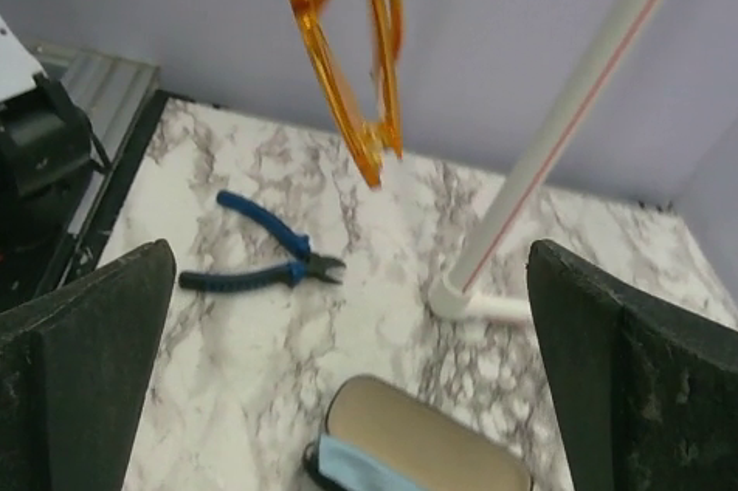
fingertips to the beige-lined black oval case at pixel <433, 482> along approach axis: 36 millimetres
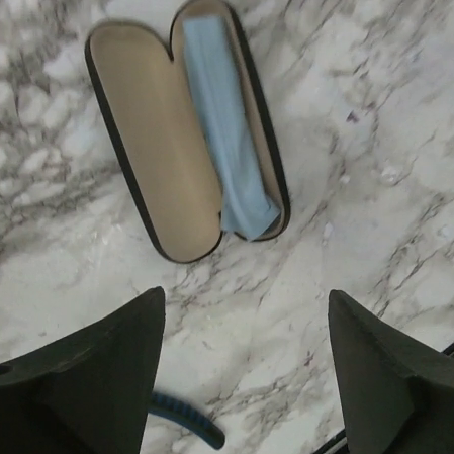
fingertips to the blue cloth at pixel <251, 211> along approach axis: 111 millimetres
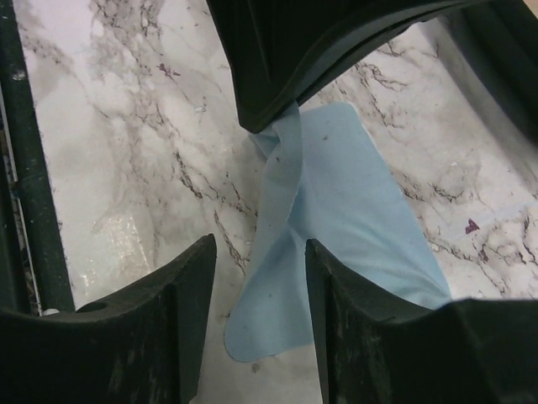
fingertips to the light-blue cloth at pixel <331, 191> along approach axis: 42 millimetres
